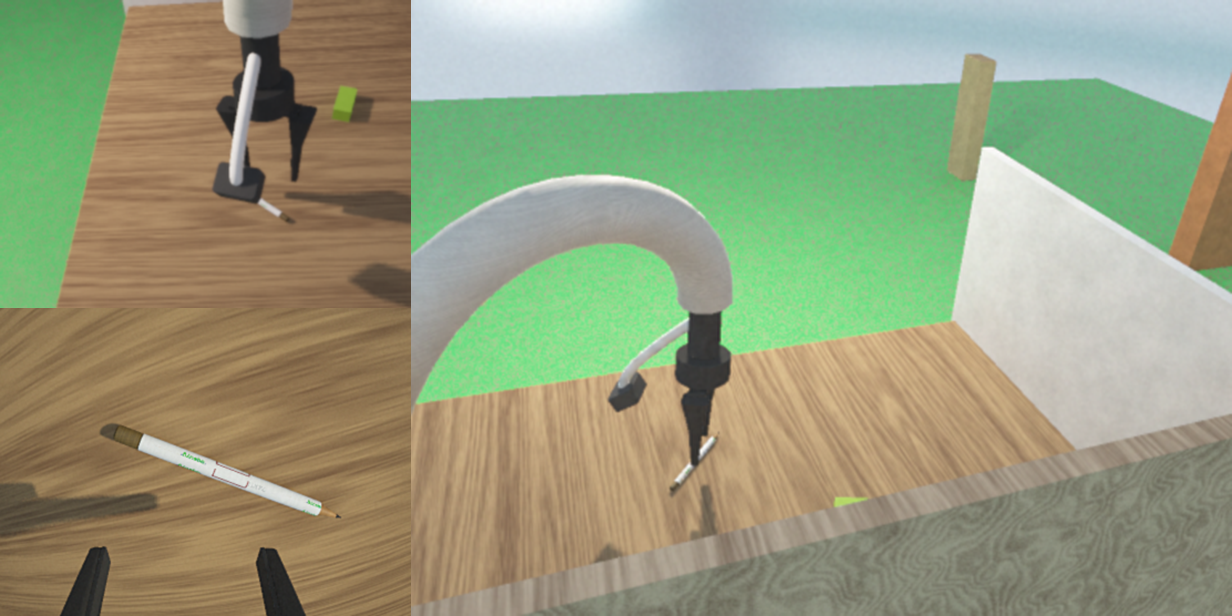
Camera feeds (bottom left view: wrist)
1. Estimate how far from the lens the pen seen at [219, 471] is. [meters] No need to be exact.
0.13 m
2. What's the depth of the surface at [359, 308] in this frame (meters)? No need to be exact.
0.10 m
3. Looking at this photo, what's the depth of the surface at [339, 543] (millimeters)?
166 mm
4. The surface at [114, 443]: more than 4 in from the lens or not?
yes
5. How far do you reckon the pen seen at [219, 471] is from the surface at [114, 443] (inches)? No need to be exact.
2 in
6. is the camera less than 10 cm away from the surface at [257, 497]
no
